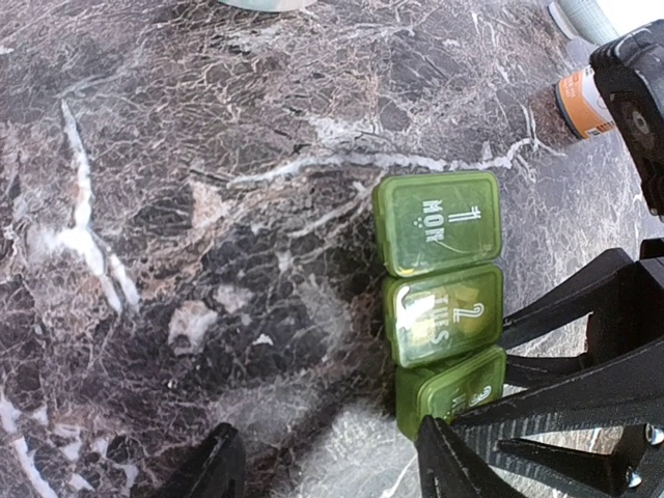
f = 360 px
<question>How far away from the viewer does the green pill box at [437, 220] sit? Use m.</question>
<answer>0.097</answer>
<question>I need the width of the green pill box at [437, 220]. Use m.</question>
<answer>0.027</answer>
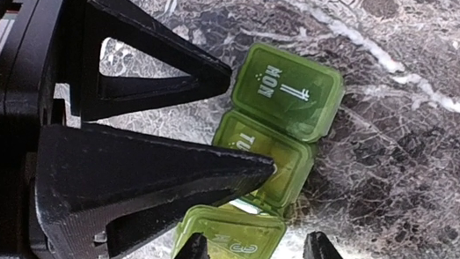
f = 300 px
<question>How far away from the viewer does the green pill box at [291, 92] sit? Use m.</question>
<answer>0.110</answer>
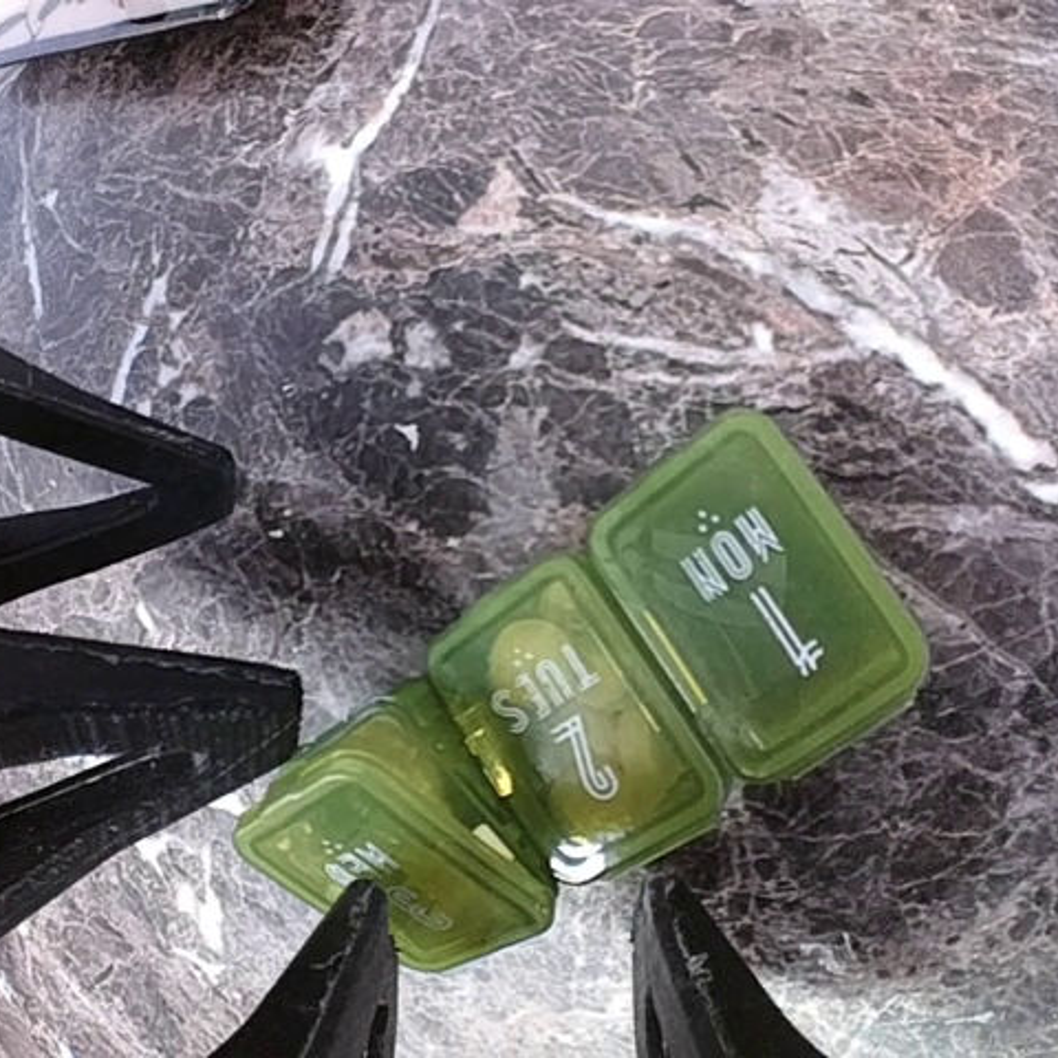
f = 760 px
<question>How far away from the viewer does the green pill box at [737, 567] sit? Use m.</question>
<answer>0.088</answer>
